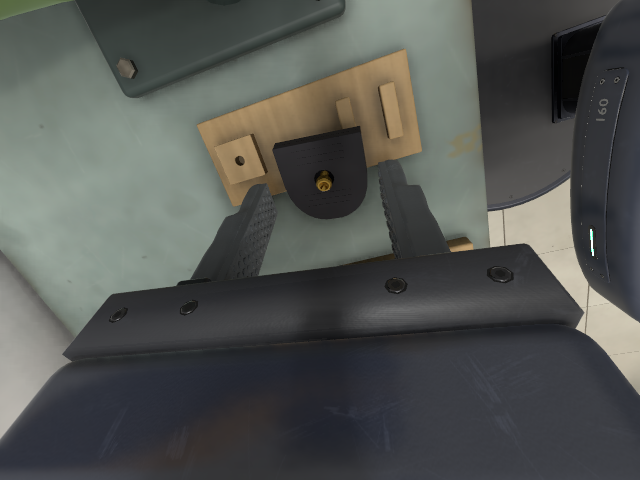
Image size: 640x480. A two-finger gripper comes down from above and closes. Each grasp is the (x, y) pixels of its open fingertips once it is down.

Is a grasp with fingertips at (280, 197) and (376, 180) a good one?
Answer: Yes

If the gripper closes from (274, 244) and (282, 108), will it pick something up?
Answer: No

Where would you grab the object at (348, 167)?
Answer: [[266, 176], [383, 154]]

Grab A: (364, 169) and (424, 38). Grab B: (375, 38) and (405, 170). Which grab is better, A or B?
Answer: B

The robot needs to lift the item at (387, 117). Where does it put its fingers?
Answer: [[377, 60], [398, 156]]

